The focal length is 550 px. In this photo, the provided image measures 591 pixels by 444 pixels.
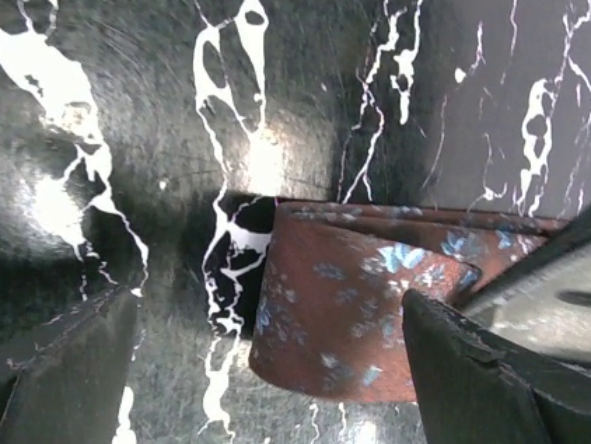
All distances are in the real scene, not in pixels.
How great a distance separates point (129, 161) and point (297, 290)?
6.1 centimetres

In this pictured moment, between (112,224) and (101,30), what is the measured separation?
53 millimetres

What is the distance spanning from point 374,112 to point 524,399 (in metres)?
0.138

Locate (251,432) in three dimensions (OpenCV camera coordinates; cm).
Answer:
(-1.6, 7.7, 19.8)

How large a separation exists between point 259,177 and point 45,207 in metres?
0.066

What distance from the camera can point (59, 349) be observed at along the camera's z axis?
0.310 ft

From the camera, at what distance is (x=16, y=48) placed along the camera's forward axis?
0.430ft

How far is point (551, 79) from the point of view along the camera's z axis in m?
0.259

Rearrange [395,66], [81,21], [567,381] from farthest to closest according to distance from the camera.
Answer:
1. [395,66]
2. [81,21]
3. [567,381]

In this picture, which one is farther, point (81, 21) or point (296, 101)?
point (296, 101)

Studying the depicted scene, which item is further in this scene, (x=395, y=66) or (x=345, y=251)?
(x=395, y=66)

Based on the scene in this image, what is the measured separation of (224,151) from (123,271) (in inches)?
1.86

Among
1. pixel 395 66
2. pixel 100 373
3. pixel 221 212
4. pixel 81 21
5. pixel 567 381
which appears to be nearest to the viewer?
pixel 567 381

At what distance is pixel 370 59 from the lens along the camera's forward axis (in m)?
0.195

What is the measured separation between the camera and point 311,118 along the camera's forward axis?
185 mm

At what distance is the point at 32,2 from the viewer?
0.430ft

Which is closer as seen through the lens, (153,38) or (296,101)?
(153,38)

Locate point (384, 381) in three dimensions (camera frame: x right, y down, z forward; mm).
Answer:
(27, 48, 164)

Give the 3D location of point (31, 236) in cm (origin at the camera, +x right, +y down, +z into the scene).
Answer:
(-7.0, 0.4, 14.2)

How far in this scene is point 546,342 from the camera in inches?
6.75

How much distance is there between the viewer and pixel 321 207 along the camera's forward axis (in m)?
0.190

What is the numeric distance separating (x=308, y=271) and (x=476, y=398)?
0.070m

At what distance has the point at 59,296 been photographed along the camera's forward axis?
149mm
